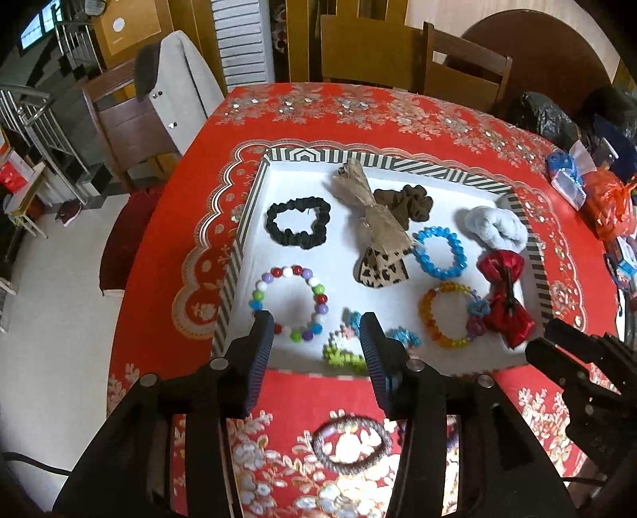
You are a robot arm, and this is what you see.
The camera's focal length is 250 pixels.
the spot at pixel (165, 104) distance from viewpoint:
53.4 centimetres
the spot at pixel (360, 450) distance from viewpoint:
15.6 centimetres
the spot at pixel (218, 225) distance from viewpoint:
25.5 centimetres
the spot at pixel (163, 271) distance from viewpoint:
22.9 centimetres
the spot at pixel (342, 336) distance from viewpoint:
19.7 centimetres
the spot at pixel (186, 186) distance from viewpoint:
28.6 centimetres
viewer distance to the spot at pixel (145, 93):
47.0 centimetres
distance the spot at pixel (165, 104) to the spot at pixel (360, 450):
88.9 centimetres
